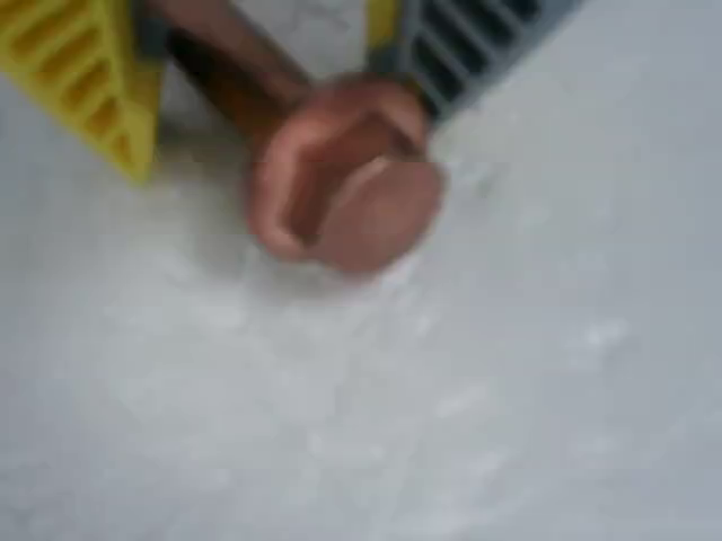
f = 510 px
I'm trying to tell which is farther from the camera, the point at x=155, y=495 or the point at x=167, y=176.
The point at x=155, y=495.
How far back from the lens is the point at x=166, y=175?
Around 4.5 inches.
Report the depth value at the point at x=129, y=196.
Around 4.5 inches.
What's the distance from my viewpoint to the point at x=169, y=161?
Around 4.4 inches.
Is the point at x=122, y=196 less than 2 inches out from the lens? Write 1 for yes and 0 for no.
0
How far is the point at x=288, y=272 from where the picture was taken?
Around 5.0 inches.
